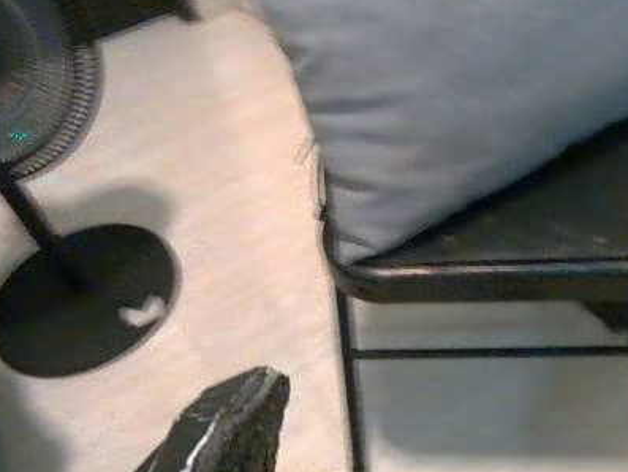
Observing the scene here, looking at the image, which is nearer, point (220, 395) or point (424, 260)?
point (220, 395)

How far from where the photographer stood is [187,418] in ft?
0.292

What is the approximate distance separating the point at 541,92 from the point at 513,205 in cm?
10.0

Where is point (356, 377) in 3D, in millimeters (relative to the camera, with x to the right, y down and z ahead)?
(53, 175, 779)

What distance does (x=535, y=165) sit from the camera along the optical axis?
560mm

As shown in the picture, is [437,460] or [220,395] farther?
[437,460]

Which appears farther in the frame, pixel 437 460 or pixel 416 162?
pixel 437 460

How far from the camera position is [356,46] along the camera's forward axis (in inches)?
18.40

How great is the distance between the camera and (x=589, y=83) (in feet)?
1.713

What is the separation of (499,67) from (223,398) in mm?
445

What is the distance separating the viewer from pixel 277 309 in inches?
40.35

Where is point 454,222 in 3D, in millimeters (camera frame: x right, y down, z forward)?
(123, -11, 553)

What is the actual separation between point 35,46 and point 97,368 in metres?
0.469

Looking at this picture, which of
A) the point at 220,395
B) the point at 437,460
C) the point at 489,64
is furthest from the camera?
the point at 437,460

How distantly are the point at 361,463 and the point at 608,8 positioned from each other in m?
0.593

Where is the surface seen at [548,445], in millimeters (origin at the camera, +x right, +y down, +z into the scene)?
(311, 279, 809)

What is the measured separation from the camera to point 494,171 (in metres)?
0.532

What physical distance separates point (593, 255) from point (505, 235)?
7.4 cm

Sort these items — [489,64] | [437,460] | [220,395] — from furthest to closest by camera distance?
[437,460] → [489,64] → [220,395]

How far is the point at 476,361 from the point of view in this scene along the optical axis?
0.907 metres

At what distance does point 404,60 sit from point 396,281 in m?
0.179

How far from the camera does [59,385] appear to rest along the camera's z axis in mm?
992

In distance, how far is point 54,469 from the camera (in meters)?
0.894
